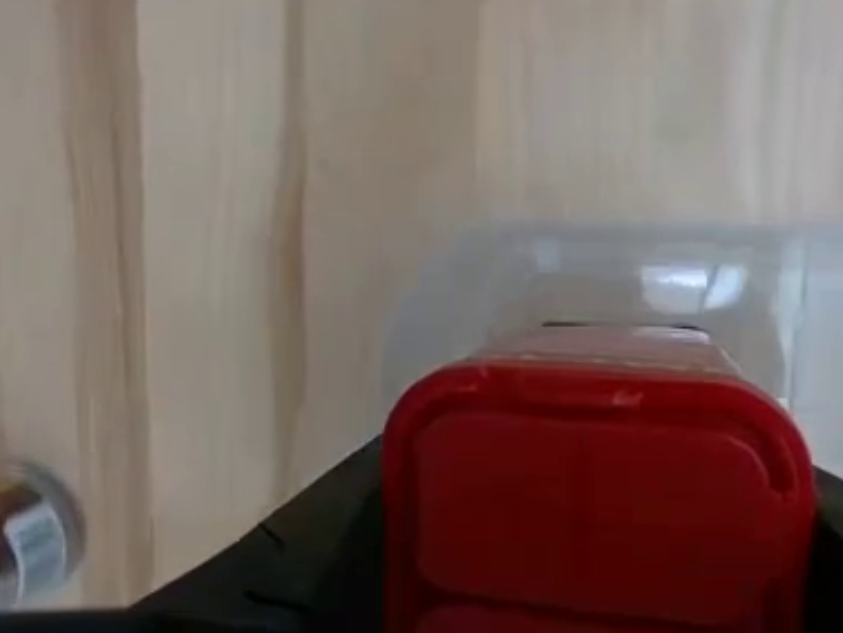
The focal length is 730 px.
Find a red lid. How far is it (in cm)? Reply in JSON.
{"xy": [602, 479], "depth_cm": 7.7}
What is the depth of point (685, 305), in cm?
19.3
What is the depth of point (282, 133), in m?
0.20
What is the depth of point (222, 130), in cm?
19.9
